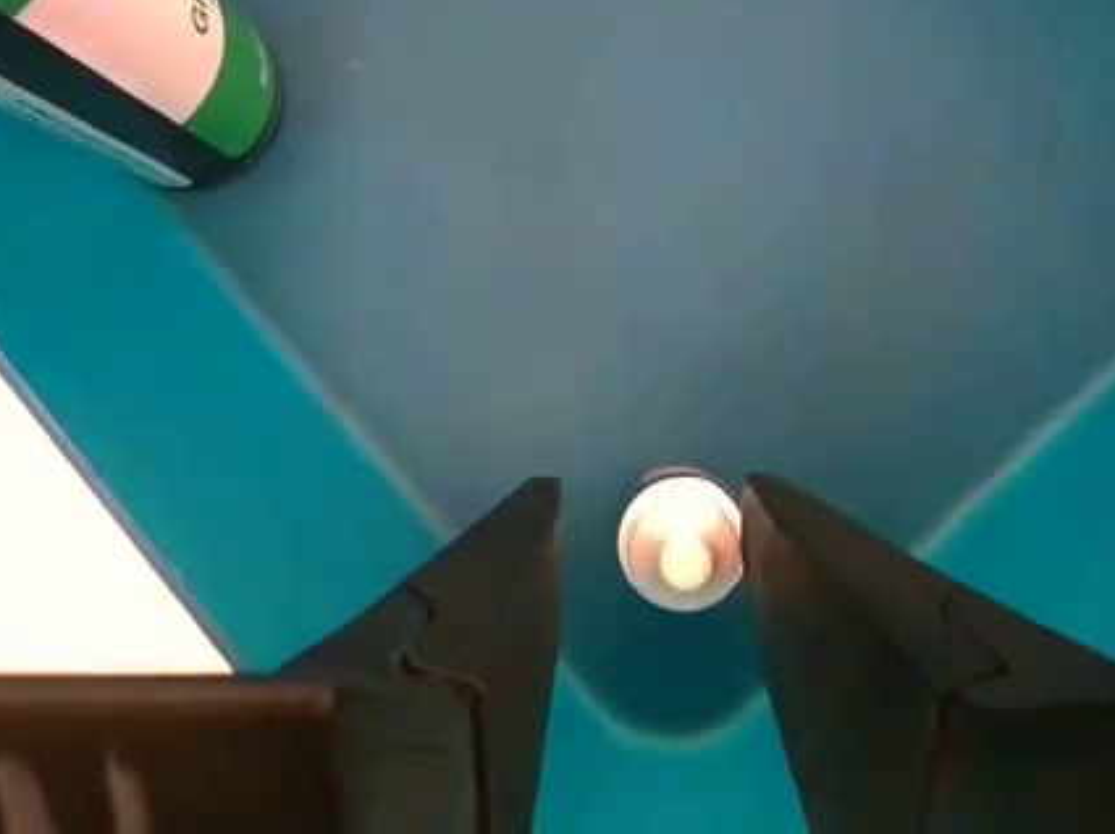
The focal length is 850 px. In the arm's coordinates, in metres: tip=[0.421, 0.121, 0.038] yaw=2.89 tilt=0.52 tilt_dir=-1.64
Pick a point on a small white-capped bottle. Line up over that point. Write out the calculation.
Small white-capped bottle: pixel (678, 541)
Spot straight below the gripper: (658, 517)
Offset right in the image ≈ 0.003 m
Offset up in the image ≈ -0.003 m
Image right, in the arm's axes = (cos(yaw), sin(yaw)) = (cos(2.89), sin(2.89)) = (-0.969, 0.249)
Image up, in the arm's axes = (-sin(yaw), cos(yaw)) = (-0.249, -0.969)
Move = offset right * image right + offset up * image up = 0.003 * (-0.969, 0.249) + (-0.003) * (-0.249, -0.969) = (-0.002, 0.004) m
New position = tip + move = (0.421, 0.121) + (-0.002, 0.004) = (0.419, 0.125) m
Length of the move = sqrt((-0.002)^2 + 0.004^2) = 0.004 m
Lined up already (within 0.02 m)? 0.004 < 0.02, so yes
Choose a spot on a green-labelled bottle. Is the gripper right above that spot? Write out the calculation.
Green-labelled bottle: pixel (53, 9)
Spot straight below the gripper: (658, 517)
Offset right in the image ≈ -0.071 m
Offset up in the image ≈ 0.061 m
Image right, in the arm's axes = (cos(yaw), sin(yaw)) = (cos(2.89), sin(2.89)) = (-0.969, 0.249)
Image up, in the arm's axes = (-sin(yaw), cos(yaw)) = (-0.249, -0.969)
Move = offset right * image right + offset up * image up = -0.071 * (-0.969, 0.249) + 0.061 * (-0.249, -0.969) = (0.054, -0.077) m
New position = tip + move = (0.421, 0.121) + (0.054, -0.077) = (0.475, 0.044) m
Length of the move = sqrt(0.054^2 + (-0.077)^2) = 0.094 m
Lined up (within 0.02 m)? 0.094 >= 0.02, so no
